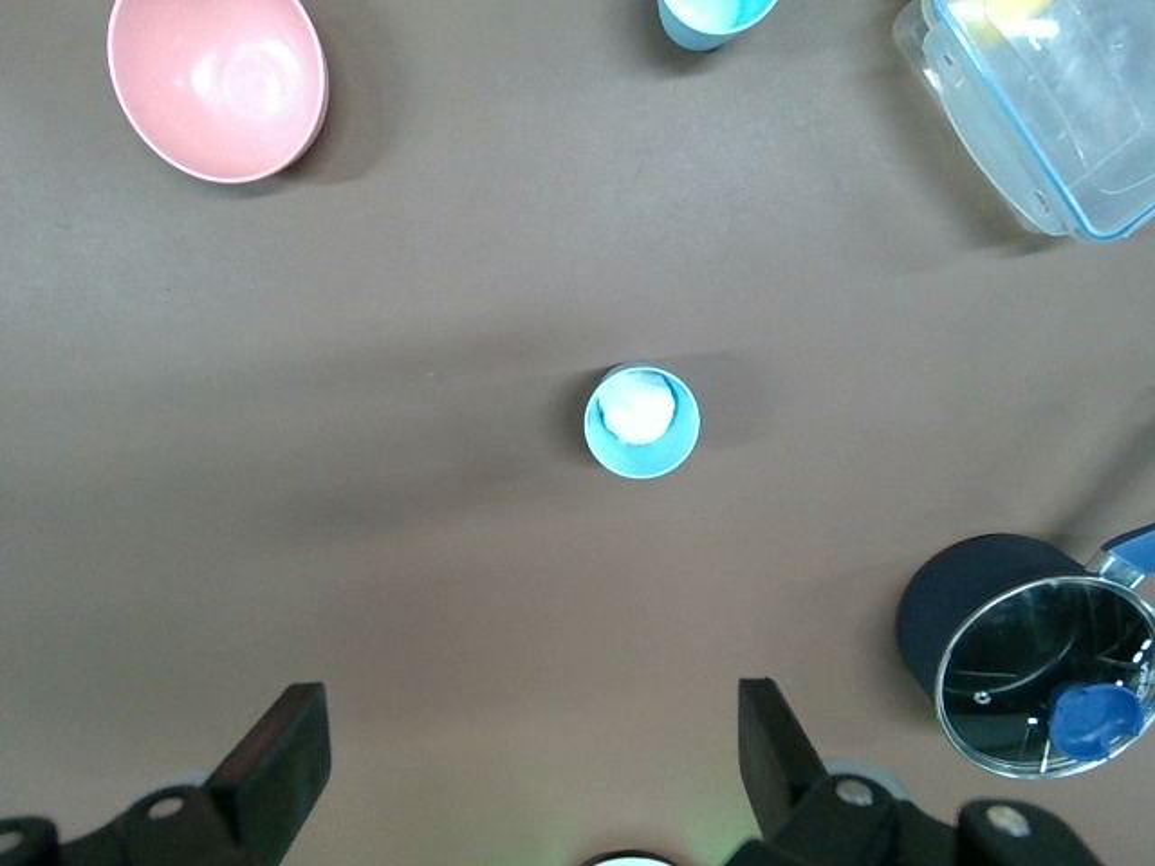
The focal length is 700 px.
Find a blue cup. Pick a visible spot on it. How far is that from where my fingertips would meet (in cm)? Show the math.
Where the fingertips would meet: at (536, 690), depth ≈ 16.4 cm
Blue cup: at (632, 460), depth ≈ 53.2 cm
Ahead = object depth − fingertip depth = 53.2 − 16.4 = 36.8 cm
Right of the fingertips ≈ 4.9 cm
Down from the fingertips ≈ -4.1 cm
Total distance = √(ahead² + right² + down²) = √(36.8² + 4.9² + (-4.1)²) = 37.4 cm
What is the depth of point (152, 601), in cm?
60.0
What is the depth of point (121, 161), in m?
0.502
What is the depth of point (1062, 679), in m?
0.569
